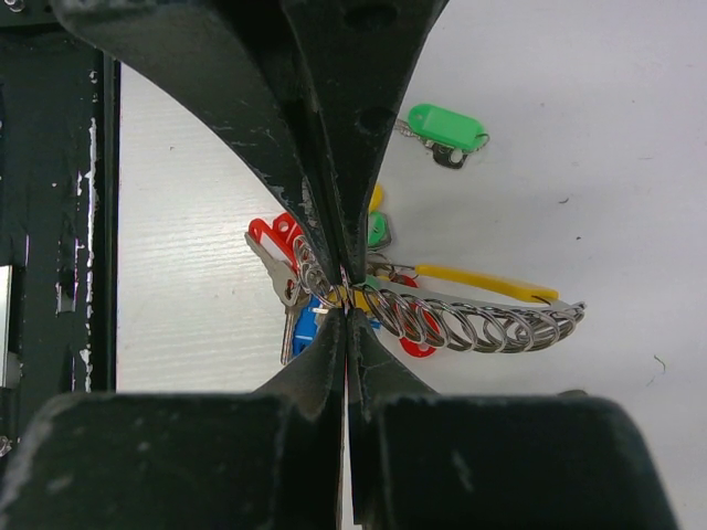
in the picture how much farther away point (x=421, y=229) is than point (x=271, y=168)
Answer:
around 15.1 cm
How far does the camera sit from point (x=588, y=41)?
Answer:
around 27.7 cm
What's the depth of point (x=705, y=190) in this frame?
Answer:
around 25.7 cm
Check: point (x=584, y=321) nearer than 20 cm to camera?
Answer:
no
